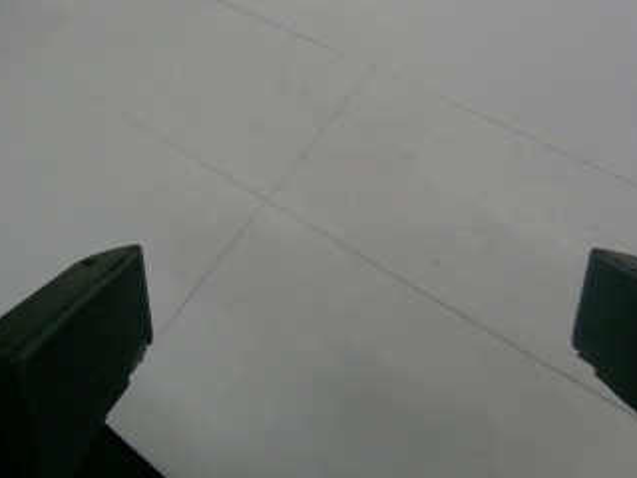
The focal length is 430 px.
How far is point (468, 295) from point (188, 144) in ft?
0.484

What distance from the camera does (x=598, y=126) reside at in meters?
0.201

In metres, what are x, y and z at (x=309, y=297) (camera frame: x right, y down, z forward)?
(-0.004, 0.024, 0.178)

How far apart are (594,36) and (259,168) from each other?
187 mm

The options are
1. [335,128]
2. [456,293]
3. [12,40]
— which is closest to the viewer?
[456,293]

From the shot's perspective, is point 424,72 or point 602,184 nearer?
point 602,184

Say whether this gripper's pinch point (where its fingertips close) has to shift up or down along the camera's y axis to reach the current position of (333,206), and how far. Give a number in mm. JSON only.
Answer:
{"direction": "up", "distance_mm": 21}

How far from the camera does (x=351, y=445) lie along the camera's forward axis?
155 mm

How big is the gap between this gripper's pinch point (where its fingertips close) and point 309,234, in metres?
0.078

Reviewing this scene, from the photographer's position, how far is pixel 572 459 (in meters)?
0.149

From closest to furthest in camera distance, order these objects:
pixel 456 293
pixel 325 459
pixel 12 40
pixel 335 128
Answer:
pixel 325 459 < pixel 456 293 < pixel 335 128 < pixel 12 40

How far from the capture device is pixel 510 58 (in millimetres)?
221

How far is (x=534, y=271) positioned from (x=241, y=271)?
0.121 metres

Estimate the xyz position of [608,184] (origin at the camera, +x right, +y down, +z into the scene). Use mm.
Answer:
(128, -24, 189)

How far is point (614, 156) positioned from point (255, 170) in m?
0.164

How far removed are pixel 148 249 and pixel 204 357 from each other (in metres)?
0.055

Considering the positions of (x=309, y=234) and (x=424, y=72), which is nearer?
(x=309, y=234)

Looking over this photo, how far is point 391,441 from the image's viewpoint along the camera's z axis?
15.5 centimetres

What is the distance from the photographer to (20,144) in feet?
0.715

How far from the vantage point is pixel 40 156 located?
21.4 cm

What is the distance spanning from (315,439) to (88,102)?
0.200 m

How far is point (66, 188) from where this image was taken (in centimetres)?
20.6

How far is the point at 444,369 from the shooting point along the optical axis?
6.43 inches

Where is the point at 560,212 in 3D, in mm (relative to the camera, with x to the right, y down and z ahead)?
(104, -12, 185)

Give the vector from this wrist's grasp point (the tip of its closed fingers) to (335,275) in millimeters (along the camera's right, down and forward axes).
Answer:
(-2, 9, 68)

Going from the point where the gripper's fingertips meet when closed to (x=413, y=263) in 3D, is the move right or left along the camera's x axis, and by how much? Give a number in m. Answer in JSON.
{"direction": "right", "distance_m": 0.030}

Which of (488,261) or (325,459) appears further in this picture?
(488,261)
